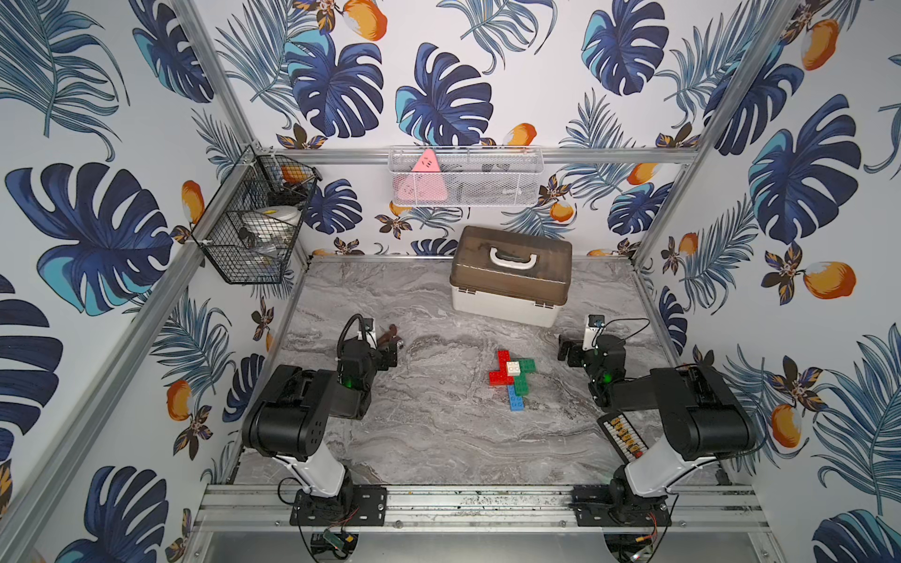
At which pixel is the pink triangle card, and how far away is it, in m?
(425, 182), 0.911 m
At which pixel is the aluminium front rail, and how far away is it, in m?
(223, 508), 0.780 m
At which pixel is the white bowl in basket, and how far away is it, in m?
(266, 222), 0.811 m
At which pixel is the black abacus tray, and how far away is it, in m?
(618, 428), 0.851 m
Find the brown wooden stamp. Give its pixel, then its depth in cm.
(386, 338), 100.5 cm
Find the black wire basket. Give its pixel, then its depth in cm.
(248, 232), 84.4 cm
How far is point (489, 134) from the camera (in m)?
0.922
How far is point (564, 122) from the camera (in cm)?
90.3
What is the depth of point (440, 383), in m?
0.948
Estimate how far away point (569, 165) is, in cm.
99.9
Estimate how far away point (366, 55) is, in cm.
77.7
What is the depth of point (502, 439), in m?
0.856
